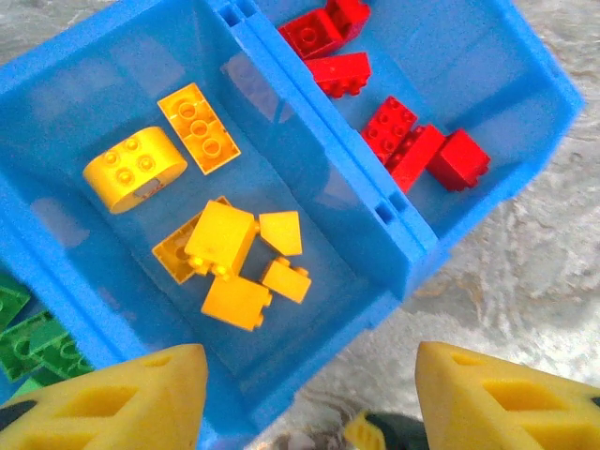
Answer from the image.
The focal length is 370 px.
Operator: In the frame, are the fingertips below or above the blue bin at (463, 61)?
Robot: below
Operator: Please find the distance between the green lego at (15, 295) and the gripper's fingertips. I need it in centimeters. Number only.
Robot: 25.1
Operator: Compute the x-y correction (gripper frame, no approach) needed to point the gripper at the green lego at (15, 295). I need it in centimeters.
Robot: left 19.9, down 7.8
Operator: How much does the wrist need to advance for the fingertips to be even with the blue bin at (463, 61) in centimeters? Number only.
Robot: 24.0
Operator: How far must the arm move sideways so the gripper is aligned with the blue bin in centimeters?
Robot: right 11.8
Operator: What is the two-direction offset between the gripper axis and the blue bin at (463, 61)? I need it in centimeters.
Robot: right 11.8, up 6.5
